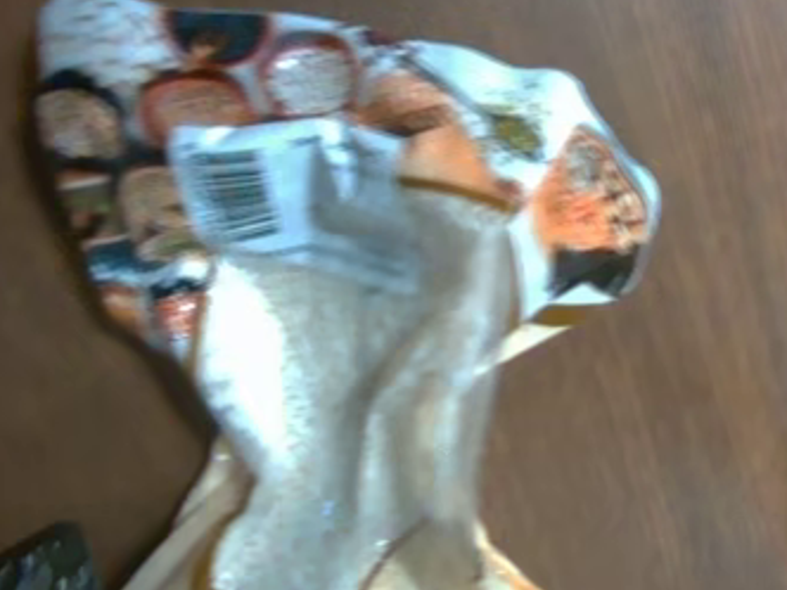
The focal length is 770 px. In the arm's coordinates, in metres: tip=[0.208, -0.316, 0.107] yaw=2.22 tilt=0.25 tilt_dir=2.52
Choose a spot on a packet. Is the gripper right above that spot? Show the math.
Packet: pixel (359, 200)
Where the gripper would land: (418, 315)
Error right in the image ~ -0.011 m
Error up in the image ~ 0.026 m
Image right, in the arm's axes = (cos(yaw), sin(yaw)) = (cos(2.22), sin(2.22)) = (-0.605, 0.797)
Image up, in the arm's axes = (-sin(yaw), cos(yaw)) = (-0.797, -0.605)
Move = error right * image right + error up * image up = -0.011 * (-0.605, 0.797) + 0.026 * (-0.797, -0.605) = (-0.014, -0.024) m
Goal = tip + move = (0.208, -0.316) + (-0.014, -0.024) = (0.194, -0.340) m
Distance to move = sqrt((-0.014)**2 + (-0.024)**2) = 0.028 m
Lined up (within 0.02 m)? 0.028 >= 0.02, so no
